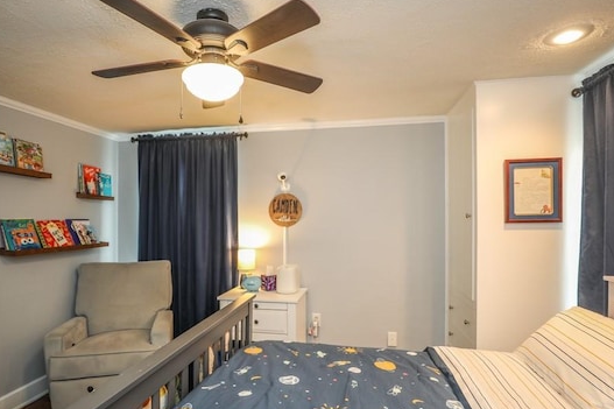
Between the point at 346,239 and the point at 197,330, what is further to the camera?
the point at 346,239

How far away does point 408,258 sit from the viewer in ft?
9.99

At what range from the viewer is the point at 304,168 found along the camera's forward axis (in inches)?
127

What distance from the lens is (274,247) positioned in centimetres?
324

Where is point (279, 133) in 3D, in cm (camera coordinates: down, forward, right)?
(-69, 327, -28)

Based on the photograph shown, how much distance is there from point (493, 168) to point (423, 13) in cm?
117

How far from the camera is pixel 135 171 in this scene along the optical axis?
3441mm

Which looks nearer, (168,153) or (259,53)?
(259,53)

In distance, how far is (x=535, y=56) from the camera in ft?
6.55

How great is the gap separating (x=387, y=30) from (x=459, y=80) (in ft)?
2.89

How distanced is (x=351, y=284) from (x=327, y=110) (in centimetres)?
158

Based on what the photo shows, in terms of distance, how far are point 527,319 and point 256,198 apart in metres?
2.35

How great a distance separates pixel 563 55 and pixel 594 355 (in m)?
1.61

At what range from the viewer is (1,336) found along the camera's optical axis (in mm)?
2218

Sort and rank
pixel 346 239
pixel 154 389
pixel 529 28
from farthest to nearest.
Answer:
pixel 346 239 → pixel 529 28 → pixel 154 389

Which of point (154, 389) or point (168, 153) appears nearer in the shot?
point (154, 389)

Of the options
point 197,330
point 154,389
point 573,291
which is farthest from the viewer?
point 573,291

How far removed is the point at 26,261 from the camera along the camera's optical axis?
2434mm

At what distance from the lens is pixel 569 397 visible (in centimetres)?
124

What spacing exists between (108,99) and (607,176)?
10.5 feet

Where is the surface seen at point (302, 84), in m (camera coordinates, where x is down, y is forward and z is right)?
(-0.57, 1.62, -0.03)

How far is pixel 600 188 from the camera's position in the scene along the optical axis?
6.56 ft

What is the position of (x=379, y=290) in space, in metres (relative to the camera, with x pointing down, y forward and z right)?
(0.80, 3.06, 0.66)
